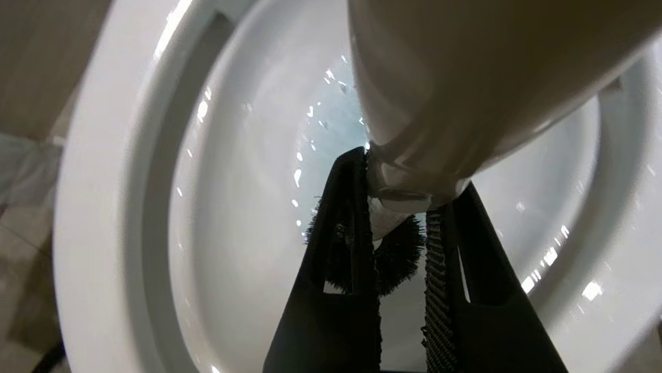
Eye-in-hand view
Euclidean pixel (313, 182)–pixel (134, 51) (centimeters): 17.4
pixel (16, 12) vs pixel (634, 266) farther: pixel (16, 12)
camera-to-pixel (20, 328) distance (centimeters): 72.2
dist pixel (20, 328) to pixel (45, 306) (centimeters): 5.4
